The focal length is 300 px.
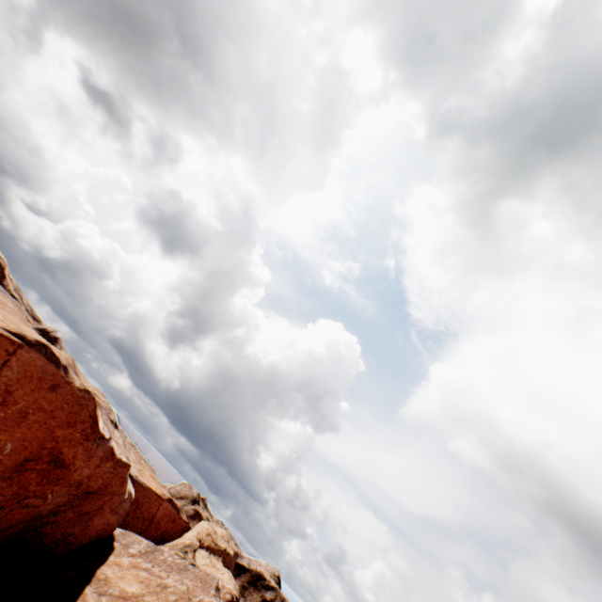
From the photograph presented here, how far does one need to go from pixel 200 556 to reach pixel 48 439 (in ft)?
98.1

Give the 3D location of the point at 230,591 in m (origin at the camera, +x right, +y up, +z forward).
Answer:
(-7.28, -30.14, 31.27)

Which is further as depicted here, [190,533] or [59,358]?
[190,533]

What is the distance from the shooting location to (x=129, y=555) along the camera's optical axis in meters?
21.9

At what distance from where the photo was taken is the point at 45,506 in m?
16.2

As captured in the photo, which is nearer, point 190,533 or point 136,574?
point 136,574

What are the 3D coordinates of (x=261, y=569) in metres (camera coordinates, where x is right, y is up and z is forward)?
(-5.76, -38.73, 43.41)

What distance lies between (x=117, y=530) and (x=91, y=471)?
1127 cm

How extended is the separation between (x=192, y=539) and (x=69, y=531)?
17.5 m

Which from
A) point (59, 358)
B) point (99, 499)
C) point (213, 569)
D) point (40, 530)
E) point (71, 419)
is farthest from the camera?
point (213, 569)

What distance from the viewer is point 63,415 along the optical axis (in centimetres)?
1375

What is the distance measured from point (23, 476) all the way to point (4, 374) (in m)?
6.77

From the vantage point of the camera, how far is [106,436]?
1730 cm

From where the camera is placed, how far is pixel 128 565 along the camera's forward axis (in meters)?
20.8

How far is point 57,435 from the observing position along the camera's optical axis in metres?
14.0

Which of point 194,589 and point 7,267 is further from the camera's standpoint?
point 7,267

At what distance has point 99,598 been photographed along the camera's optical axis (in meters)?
17.5

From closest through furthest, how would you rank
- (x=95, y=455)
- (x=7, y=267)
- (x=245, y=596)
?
(x=95, y=455) < (x=245, y=596) < (x=7, y=267)

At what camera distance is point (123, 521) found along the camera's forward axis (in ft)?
103

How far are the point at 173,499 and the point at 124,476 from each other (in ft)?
60.0

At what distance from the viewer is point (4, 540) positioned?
1620cm

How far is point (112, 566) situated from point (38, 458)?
39.9 ft

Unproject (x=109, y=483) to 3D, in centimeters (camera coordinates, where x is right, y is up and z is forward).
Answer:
(-1266, -1204, 1991)
